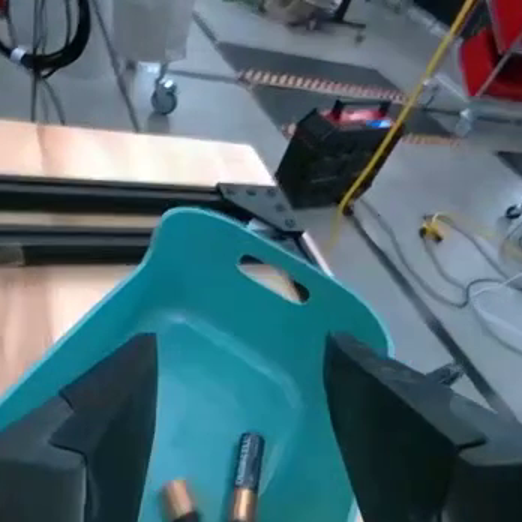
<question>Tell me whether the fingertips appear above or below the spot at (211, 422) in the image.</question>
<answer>above</answer>
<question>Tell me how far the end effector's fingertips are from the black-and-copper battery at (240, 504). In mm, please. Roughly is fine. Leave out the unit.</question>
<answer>161</answer>
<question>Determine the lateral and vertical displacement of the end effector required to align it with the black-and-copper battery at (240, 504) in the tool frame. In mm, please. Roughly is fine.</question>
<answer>right 13 and down 135</answer>
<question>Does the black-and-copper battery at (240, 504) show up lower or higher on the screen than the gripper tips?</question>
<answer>lower</answer>
